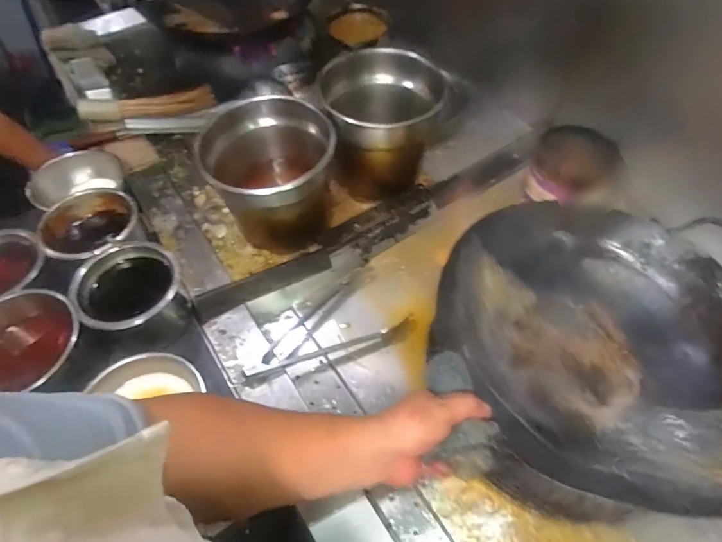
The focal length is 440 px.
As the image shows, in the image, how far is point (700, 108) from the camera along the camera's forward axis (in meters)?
1.243

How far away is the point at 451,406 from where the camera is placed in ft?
1.417

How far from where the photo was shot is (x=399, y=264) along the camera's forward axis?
0.844 m

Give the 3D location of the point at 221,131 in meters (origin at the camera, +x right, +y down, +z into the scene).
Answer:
(-0.240, -0.241, 0.757)

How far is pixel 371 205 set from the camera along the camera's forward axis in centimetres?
94.0

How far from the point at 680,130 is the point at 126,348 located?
5.014 ft

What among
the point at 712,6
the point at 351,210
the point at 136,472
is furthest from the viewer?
the point at 712,6

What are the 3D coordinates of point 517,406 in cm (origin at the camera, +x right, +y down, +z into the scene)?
(21.0, 18.1, 58.6)

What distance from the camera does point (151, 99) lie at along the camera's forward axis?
105.1 centimetres

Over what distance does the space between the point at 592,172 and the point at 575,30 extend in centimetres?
63.5

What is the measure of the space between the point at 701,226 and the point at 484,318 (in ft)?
1.151

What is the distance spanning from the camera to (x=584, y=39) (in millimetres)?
1260

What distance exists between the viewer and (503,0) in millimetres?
1209

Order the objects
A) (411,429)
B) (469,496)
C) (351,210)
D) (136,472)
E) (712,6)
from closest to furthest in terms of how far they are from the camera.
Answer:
(136,472)
(411,429)
(469,496)
(351,210)
(712,6)

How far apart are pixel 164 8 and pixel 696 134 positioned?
1519 mm

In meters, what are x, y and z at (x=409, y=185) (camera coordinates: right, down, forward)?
(0.103, -0.181, 0.931)

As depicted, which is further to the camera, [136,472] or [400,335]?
[400,335]

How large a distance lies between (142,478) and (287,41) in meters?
1.303

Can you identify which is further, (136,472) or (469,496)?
(469,496)

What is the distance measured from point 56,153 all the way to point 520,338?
98.1 centimetres

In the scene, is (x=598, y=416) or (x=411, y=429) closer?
(x=411, y=429)

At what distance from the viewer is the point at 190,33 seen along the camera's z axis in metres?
1.161

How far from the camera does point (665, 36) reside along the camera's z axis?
121.3 centimetres
